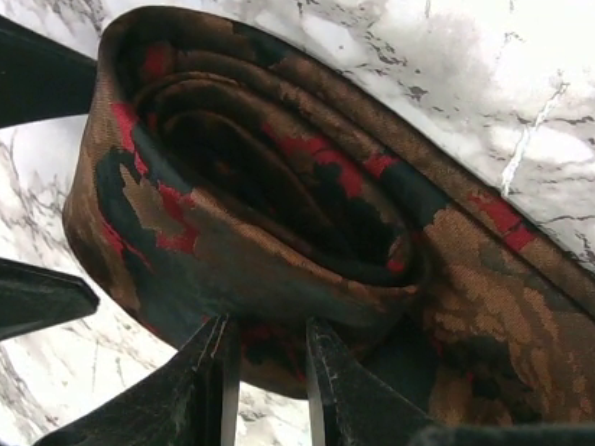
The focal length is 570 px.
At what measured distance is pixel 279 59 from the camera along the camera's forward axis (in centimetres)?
16.6

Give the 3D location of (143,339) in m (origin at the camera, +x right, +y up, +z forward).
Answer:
(-0.068, -0.052, 0.246)

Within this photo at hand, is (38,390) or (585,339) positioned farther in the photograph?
(38,390)

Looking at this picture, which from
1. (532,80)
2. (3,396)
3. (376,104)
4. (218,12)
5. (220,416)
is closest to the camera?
(220,416)

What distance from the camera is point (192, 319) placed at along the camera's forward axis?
0.149 m

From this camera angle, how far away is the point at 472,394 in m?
0.143

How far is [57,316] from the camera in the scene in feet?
0.474

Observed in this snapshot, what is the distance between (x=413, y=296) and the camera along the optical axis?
0.463ft

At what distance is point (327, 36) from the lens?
0.169 m

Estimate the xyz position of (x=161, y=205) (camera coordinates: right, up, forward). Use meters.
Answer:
(-0.031, 0.004, 0.130)

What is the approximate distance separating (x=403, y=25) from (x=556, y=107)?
0.151ft

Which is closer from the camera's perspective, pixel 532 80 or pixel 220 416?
pixel 220 416

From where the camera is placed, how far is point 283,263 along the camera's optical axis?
0.416 feet

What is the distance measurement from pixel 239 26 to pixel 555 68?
85 mm

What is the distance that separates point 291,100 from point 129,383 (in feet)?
0.544

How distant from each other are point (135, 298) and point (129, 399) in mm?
71

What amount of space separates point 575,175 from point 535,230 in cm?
1.6

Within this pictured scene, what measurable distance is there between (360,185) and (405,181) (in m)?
0.012

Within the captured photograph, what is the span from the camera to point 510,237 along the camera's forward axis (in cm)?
13.9

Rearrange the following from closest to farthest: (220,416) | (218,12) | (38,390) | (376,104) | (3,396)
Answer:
(220,416), (376,104), (218,12), (38,390), (3,396)

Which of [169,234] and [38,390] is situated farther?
[38,390]

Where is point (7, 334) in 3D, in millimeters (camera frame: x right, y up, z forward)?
(-77, -29, 147)

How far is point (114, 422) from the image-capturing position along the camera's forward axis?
77 mm
